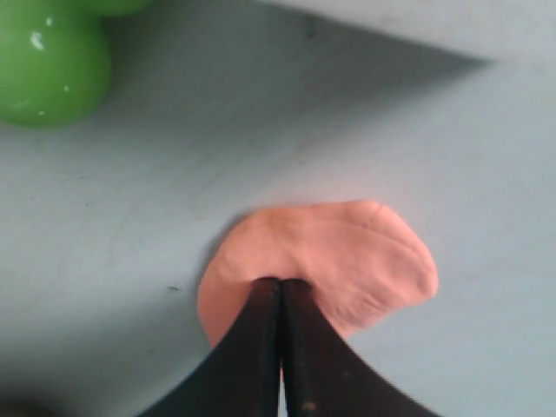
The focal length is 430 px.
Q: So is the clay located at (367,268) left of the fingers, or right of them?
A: right
